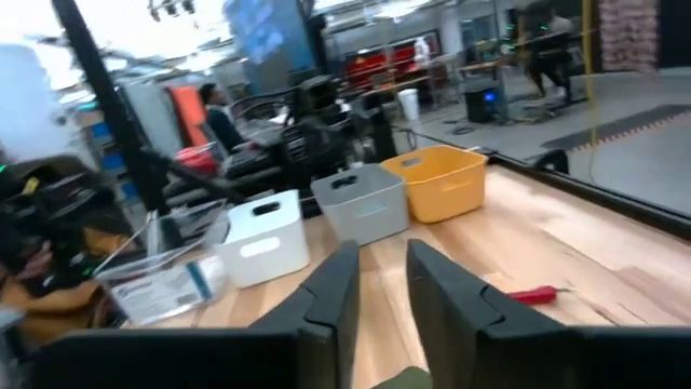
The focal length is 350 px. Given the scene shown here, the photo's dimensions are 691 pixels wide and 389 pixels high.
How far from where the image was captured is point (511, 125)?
4754mm

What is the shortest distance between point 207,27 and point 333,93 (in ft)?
15.157

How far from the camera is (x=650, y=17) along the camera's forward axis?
5108mm

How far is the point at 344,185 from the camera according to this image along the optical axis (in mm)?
719

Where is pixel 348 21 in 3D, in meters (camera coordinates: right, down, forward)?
(-0.034, -2.520, 4.983)

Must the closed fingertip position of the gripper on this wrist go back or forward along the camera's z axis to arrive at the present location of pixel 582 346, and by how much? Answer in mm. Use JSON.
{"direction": "back", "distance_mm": 67}

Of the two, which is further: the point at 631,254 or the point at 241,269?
the point at 241,269

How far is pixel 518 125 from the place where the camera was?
462.7 centimetres

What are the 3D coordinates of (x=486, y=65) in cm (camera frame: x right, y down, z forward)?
(202.9, -196.2, 518.3)

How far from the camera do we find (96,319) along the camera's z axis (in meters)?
1.037

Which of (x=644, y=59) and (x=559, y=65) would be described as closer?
(x=559, y=65)

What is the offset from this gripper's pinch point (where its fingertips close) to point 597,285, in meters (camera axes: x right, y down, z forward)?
(0.235, 0.070, 0.234)

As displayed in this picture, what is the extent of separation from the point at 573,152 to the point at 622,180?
0.811 metres

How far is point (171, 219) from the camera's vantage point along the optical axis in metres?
0.705

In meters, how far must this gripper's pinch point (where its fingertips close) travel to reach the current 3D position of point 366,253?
0.435

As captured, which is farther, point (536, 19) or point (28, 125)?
point (536, 19)

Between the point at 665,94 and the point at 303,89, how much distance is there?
5.421 meters

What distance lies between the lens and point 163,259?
467 millimetres

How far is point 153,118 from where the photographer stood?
13.224 ft

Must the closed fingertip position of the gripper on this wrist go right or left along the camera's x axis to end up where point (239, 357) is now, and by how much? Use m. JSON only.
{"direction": "left", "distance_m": 0.022}

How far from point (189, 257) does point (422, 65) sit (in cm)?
532.7

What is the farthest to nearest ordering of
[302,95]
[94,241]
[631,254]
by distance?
1. [94,241]
2. [302,95]
3. [631,254]

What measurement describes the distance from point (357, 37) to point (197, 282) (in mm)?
5199

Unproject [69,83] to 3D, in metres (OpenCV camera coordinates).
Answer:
(-3.219, -1.294, 3.949)

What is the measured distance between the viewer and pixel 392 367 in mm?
317

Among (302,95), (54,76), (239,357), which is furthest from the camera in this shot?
(54,76)

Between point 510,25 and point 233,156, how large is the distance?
5.090 metres
